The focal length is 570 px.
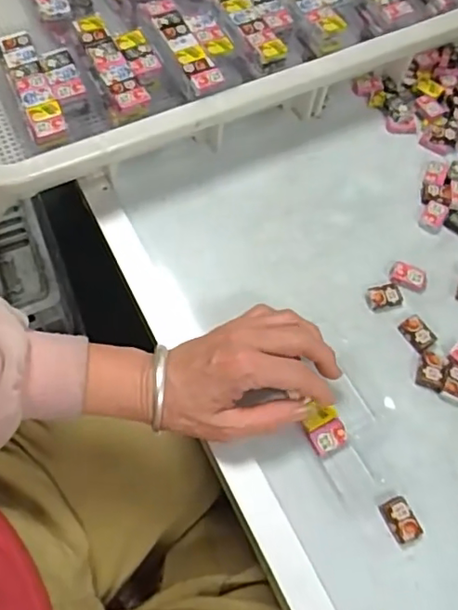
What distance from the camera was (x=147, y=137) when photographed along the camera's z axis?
44.0 cm

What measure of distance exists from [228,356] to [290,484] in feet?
0.34

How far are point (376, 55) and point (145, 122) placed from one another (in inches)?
8.49

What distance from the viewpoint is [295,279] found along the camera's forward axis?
0.47 metres

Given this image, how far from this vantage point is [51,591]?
0.39 meters

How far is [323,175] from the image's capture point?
1.699 ft

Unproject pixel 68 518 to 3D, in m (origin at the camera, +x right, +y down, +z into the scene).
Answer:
(-0.122, 0.158, 0.447)

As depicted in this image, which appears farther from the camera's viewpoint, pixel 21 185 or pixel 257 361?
pixel 21 185

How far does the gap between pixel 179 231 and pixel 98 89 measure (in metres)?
0.15

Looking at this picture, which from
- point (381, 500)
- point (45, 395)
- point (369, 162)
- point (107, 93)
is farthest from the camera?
point (369, 162)

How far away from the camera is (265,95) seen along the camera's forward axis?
46.9 centimetres

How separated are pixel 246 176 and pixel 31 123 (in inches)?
7.56

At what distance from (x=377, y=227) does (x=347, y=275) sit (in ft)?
0.18

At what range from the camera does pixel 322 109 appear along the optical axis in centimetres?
53.9

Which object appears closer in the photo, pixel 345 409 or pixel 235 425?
pixel 235 425

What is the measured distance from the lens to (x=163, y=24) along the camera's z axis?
1.602 feet

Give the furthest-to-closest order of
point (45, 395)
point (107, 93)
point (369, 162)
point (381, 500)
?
point (369, 162)
point (107, 93)
point (381, 500)
point (45, 395)

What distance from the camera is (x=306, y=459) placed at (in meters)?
0.41

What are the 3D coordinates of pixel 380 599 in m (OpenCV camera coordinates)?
(0.092, 0.179, 0.382)

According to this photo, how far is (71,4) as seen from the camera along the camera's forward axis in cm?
53.0

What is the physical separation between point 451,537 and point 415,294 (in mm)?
174

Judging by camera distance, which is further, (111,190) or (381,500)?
(111,190)

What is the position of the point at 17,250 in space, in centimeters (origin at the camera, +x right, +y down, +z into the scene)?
(-27.3, -7.2, 72.0)
